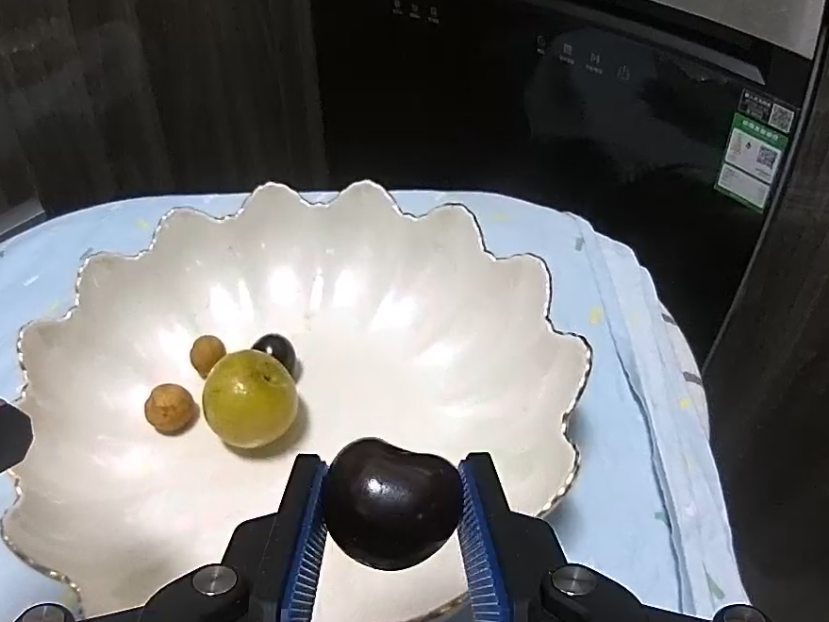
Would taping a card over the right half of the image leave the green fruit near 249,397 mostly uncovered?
yes
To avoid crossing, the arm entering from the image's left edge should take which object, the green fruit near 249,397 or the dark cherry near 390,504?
the green fruit
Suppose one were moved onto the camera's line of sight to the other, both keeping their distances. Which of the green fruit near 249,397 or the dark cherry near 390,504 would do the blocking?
the dark cherry
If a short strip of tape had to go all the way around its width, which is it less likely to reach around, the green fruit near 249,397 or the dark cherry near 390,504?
the green fruit
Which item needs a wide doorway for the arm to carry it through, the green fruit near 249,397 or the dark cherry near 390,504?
the green fruit
